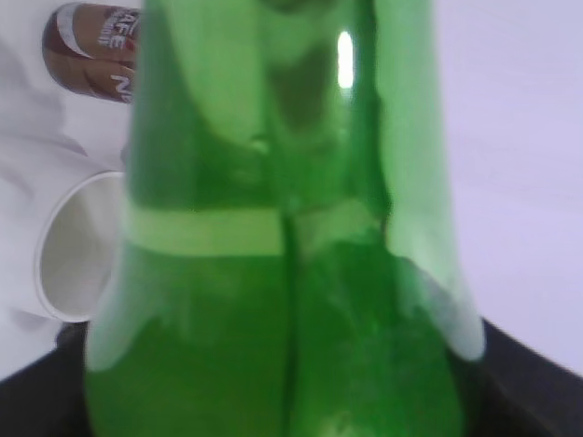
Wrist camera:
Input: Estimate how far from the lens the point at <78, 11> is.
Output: About 308 millimeters
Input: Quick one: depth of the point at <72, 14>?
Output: About 308 millimeters
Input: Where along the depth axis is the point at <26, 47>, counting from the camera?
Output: About 300 millimeters
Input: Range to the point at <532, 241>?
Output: About 439 millimeters
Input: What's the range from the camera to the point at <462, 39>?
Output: About 434 millimeters
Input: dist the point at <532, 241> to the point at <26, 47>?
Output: About 447 millimeters
